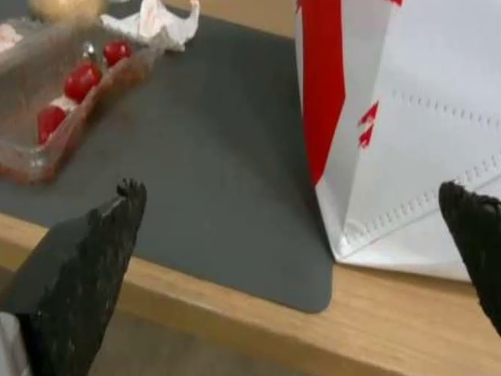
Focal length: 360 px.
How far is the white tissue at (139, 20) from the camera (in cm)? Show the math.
True size ≈ 11.7 cm
Endpoints: (101, 17), (198, 25)
Apparent size = √((198 - 101)² + (25 - 17)²) = 97 px
Distance = focal length × true size / apparent size = 360 × 11.7 / 97 = 43.4 cm
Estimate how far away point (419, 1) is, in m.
0.188
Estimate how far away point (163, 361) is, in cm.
101.0
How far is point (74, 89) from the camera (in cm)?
29.6
